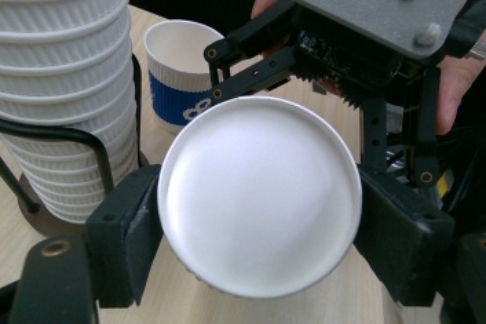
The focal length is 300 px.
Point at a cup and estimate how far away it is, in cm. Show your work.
Location: (178, 39)
Endpoints: (166, 128), (186, 21)
Size in the image = √((186 − 166)² + (128 − 21)²) = 109 px
Physical size ≈ 10.7 cm
Depth = focal length × physical size ÷ size in the image = 300 × 10.7 ÷ 109 = 29.4 cm
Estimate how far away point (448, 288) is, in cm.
6.2
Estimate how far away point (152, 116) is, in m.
0.326
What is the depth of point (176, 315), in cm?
22.3
